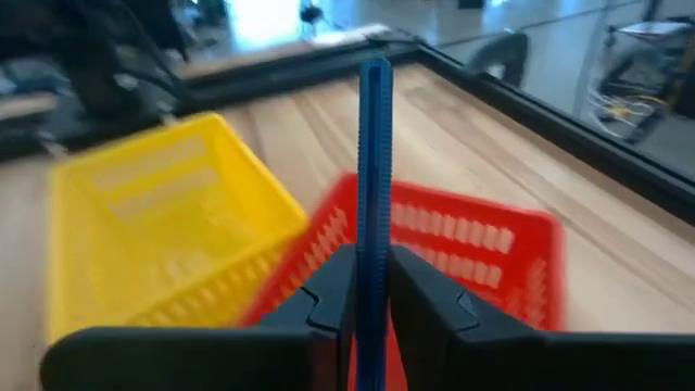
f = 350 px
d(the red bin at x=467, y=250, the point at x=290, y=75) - 0.312 m
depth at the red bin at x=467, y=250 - 0.189 m
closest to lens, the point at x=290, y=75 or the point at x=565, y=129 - The point at x=565, y=129
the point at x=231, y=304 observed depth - 0.176 m
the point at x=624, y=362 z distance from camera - 0.035 m
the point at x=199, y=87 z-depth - 0.410 m
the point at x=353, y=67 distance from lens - 0.430 m
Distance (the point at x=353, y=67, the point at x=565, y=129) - 0.244 m
